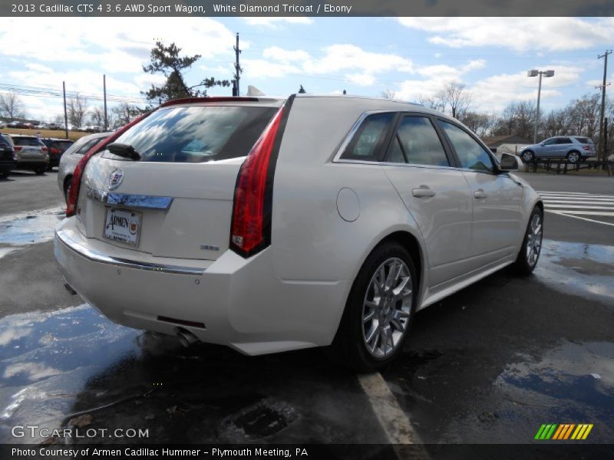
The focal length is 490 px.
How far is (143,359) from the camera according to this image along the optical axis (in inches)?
124

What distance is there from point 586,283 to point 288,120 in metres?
4.15

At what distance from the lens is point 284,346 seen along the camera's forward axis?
2607 mm

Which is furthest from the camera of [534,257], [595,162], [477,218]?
[595,162]

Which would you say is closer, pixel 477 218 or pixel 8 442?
pixel 8 442

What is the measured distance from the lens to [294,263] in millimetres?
2521

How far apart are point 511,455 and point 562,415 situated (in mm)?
543

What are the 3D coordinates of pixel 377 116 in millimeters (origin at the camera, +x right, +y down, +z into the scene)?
(462, -750, 3256)

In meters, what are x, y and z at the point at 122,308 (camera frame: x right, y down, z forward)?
(-0.99, 0.42, 2.65)

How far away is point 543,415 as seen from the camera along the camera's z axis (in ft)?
8.56

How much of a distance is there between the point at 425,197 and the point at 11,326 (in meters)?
3.14

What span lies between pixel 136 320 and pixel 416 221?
1.81 m

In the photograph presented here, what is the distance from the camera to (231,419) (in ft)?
8.08

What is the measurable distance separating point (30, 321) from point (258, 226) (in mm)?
2414

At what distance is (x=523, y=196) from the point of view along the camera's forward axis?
16.7 feet

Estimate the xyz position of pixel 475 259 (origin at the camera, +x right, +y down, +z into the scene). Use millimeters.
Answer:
(1421, 249, 4172)

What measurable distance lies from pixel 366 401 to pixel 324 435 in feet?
1.35

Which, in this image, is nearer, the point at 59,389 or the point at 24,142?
the point at 59,389

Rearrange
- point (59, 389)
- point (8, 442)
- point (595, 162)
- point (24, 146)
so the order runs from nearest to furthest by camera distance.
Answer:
point (8, 442), point (59, 389), point (24, 146), point (595, 162)

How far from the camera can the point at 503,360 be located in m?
3.27

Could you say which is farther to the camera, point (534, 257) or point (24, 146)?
point (24, 146)

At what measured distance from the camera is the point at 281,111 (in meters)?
2.79

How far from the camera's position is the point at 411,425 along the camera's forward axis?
247cm
